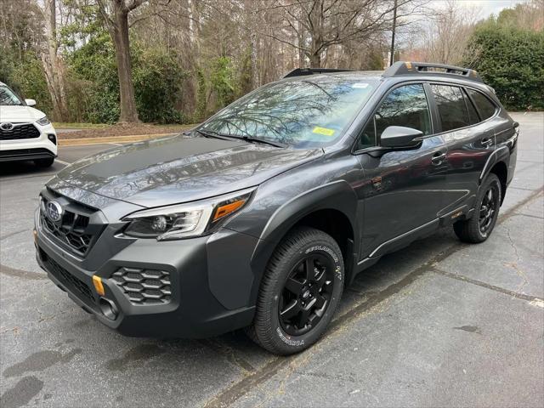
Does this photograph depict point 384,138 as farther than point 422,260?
No

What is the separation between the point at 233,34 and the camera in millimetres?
22125

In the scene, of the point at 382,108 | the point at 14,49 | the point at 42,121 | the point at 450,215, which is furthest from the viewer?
the point at 14,49

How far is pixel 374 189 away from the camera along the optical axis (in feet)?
9.71

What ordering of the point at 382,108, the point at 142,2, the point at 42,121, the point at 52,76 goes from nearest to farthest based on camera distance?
the point at 382,108
the point at 42,121
the point at 142,2
the point at 52,76

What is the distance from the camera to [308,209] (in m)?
2.51

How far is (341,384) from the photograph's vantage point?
247 cm

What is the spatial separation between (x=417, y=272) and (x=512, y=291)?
0.76 meters

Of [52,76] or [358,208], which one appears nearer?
[358,208]

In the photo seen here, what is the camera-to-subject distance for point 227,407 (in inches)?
89.6

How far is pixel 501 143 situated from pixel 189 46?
19019 millimetres

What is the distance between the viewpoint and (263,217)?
7.51 feet

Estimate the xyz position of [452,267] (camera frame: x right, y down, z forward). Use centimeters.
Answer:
(167, 59, 409)

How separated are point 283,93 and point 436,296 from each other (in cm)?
207

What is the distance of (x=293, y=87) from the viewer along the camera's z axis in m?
3.74

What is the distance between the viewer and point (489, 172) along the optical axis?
175 inches

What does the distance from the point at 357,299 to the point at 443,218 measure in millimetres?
1119

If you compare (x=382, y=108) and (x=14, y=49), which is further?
(x=14, y=49)

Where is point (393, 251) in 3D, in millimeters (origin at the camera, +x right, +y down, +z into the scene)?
(934, 364, 3398)

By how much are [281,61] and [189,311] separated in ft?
87.0

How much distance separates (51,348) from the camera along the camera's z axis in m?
2.78

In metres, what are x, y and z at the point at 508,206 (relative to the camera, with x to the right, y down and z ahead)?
(3.40, 0.03, 6.34)

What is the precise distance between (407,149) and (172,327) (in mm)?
2101
